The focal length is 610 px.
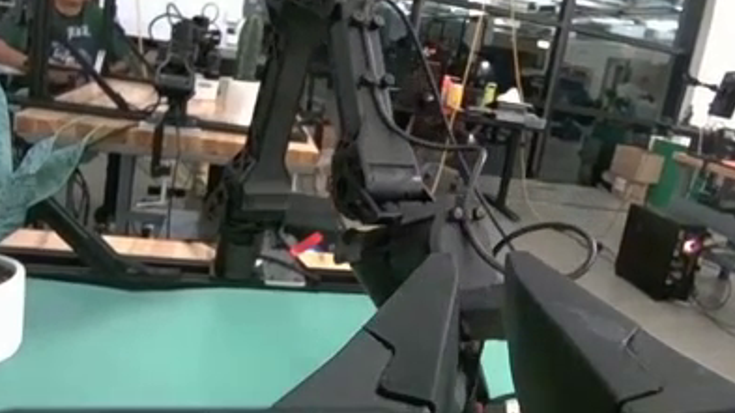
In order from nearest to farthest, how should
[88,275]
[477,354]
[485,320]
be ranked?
[485,320] < [477,354] < [88,275]

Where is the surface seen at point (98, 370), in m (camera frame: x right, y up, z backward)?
(-0.239, -0.147, -0.581)

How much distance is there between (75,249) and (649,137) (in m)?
5.25

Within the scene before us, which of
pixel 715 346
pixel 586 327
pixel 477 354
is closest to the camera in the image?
pixel 586 327

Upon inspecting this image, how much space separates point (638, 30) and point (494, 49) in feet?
4.28

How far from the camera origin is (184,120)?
1725 millimetres

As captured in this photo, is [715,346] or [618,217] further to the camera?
[618,217]

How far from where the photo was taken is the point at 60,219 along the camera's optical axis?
713 mm

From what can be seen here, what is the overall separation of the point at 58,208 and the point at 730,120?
4.01m

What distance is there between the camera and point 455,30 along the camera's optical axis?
4653mm

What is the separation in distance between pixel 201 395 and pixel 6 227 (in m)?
0.22

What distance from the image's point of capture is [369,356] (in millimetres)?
70

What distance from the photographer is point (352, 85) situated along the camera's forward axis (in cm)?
52.1

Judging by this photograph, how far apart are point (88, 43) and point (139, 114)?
1.947 ft

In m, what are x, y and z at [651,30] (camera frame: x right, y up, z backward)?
(2.425, 1.500, -4.882)

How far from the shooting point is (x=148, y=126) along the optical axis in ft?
5.55

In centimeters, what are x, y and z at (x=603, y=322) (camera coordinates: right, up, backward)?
(2.9, -1.4, -7.4)

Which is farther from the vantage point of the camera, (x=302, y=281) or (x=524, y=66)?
(x=524, y=66)

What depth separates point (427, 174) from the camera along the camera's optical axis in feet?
1.66

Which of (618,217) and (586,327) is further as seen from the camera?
(618,217)

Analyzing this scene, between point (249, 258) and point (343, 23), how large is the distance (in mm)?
349

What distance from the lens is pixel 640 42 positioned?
489.6 centimetres

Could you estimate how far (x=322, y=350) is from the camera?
26.31 inches
